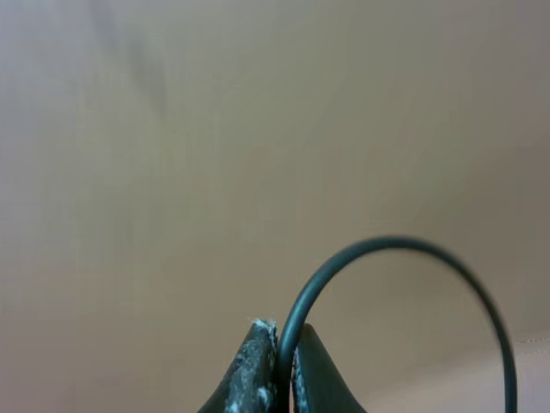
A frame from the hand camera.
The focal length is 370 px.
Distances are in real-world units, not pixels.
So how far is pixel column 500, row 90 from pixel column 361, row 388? Somewhere around 0.453 metres.
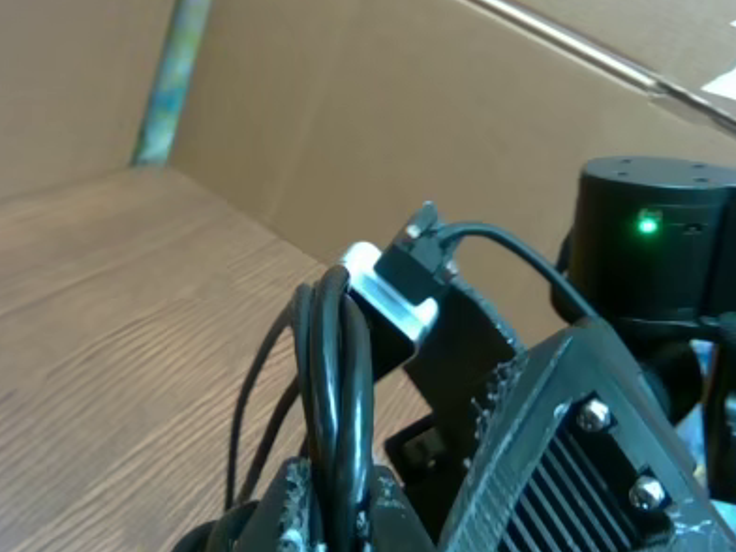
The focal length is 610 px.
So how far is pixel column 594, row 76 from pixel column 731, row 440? Somewhere around 0.609 metres.
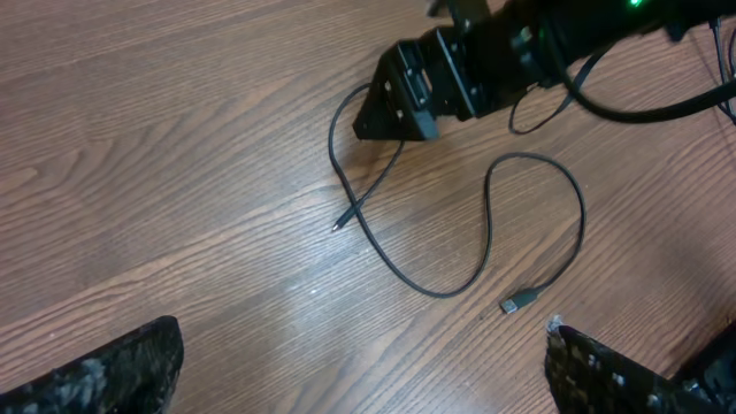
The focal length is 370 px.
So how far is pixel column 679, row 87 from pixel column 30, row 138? Somewhere around 0.784 metres.
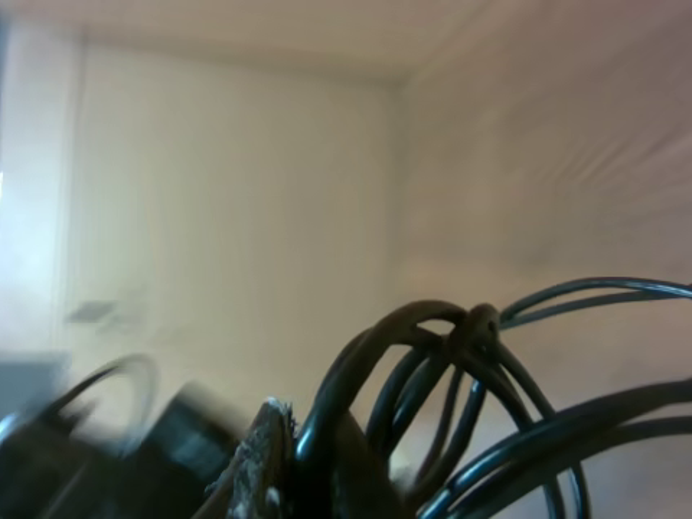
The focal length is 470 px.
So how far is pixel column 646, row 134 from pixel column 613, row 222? Somewhere around 0.076 metres.
